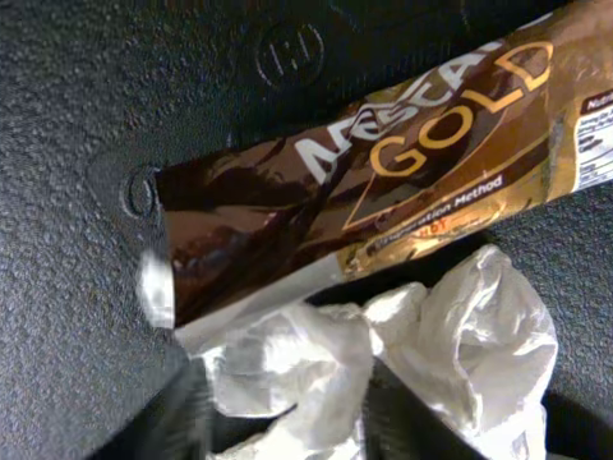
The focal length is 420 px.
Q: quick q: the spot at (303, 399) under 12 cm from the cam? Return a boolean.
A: True
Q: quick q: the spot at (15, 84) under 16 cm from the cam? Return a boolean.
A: True
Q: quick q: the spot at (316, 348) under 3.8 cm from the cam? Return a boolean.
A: False
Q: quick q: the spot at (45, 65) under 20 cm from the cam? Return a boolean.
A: True
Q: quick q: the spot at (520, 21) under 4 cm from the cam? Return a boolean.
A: False
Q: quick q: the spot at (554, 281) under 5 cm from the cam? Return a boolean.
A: False
